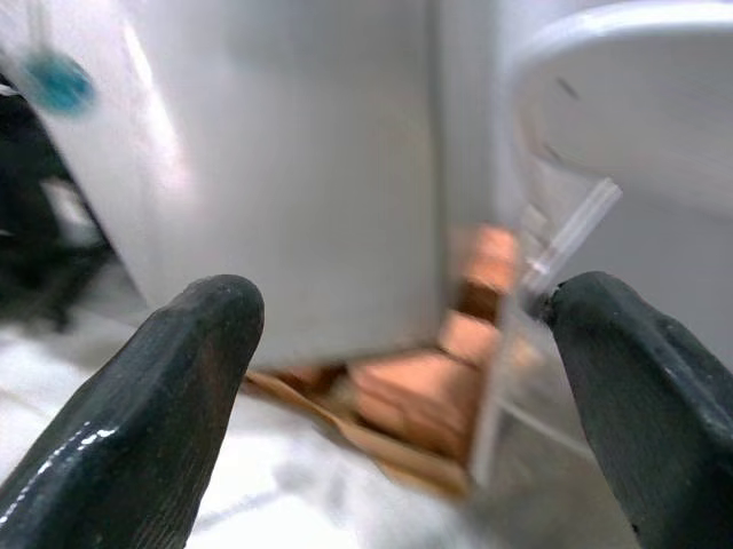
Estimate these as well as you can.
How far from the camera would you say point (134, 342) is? 68 millimetres
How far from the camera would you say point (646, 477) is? 71 millimetres
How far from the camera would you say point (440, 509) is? 787 millimetres
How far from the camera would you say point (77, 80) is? 487 millimetres
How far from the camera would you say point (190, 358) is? 68 millimetres
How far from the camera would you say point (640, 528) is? 71 millimetres
